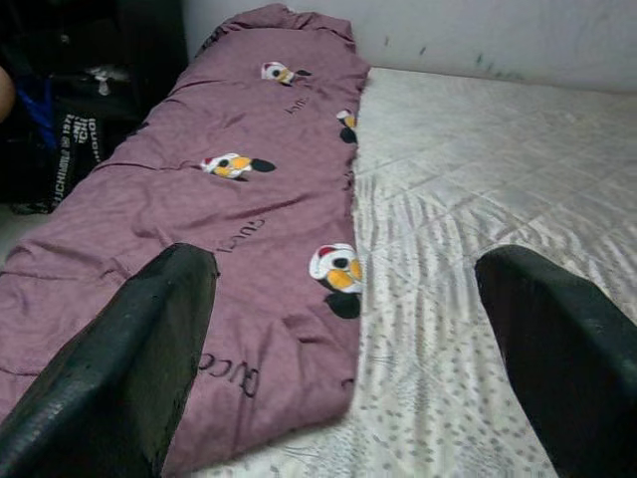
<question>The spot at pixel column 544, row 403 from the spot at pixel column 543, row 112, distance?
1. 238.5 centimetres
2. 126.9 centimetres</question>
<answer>2.</answer>
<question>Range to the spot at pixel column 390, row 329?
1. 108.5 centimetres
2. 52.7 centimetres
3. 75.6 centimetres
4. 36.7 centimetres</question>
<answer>2.</answer>
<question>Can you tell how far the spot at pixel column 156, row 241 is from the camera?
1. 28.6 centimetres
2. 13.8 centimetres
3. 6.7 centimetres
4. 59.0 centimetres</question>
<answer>4.</answer>
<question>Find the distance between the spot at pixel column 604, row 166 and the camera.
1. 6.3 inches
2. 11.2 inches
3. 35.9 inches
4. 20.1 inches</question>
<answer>3.</answer>
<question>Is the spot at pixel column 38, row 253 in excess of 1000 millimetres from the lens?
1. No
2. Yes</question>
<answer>1.</answer>
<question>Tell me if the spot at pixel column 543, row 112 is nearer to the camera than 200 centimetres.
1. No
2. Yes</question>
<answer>2.</answer>
